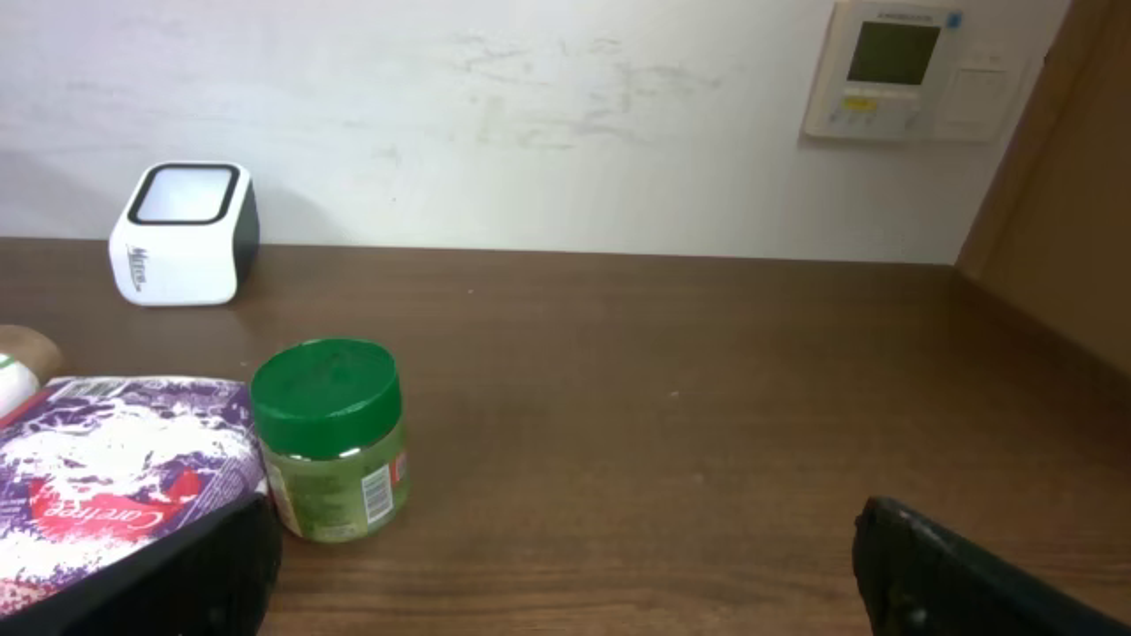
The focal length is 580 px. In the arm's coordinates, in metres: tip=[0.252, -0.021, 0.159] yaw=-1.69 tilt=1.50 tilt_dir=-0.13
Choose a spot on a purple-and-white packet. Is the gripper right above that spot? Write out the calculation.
Purple-and-white packet: pixel (128, 449)
Spot straight below the gripper: below the picture
Offset right in the picture ≈ -0.183 m
Offset up in the picture ≈ 0.123 m
Picture right, in the arm's axes = (cos(yaw), sin(yaw)) = (cos(-1.69), sin(-1.69)) = (-0.119, -0.993)
Picture up, in the arm's axes = (-sin(yaw), cos(yaw)) = (0.993, -0.119)
Move = offset right × picture right + offset up × picture up = -0.183 × (-0.119, -0.993) + 0.123 × (0.993, -0.119) = (0.144, 0.167) m
New position = tip + move = (0.252, -0.021) + (0.144, 0.167) = (0.396, 0.146) m
Distance to move = √(0.144² + 0.167²) = 0.221 m
Lined up (within 0.02 m)? 0.221 ≥ 0.02, so no
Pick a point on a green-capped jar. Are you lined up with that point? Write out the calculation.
Green-capped jar: pixel (327, 382)
Spot straight below the gripper: below the picture
Offset right in the picture ≈ -0.103 m
Offset up in the picture ≈ 0.152 m
Picture right, in the arm's axes = (cos(yaw), sin(yaw)) = (cos(-1.69), sin(-1.69)) = (-0.119, -0.993)
Picture up, in the arm's axes = (-sin(yaw), cos(yaw)) = (0.993, -0.119)
Move = offset right × picture right + offset up × picture up = -0.103 × (-0.119, -0.993) + 0.152 × (0.993, -0.119) = (0.163, 0.084) m
New position = tip + move = (0.252, -0.021) + (0.163, 0.084) = (0.415, 0.063) m
Distance to move = √(0.163² + 0.084²) = 0.183 m
Lined up (within 0.02 m)? 0.183 ≥ 0.02, so no
